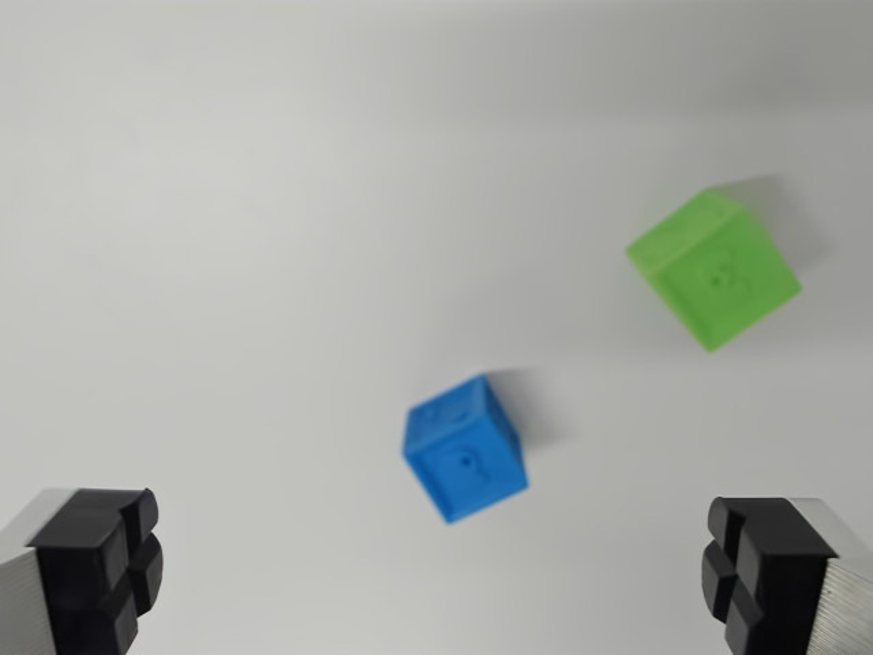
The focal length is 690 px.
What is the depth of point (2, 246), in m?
0.399
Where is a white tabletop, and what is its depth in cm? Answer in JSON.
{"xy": [273, 205], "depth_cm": 38.7}
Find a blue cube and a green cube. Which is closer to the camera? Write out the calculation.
Blue cube: pixel (464, 448), depth ≈ 38.0 cm
Green cube: pixel (714, 268), depth ≈ 34.1 cm
Compare the depths: 34.1 < 38.0
Closer to the camera: green cube
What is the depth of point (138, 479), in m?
0.450
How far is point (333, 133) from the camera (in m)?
0.373
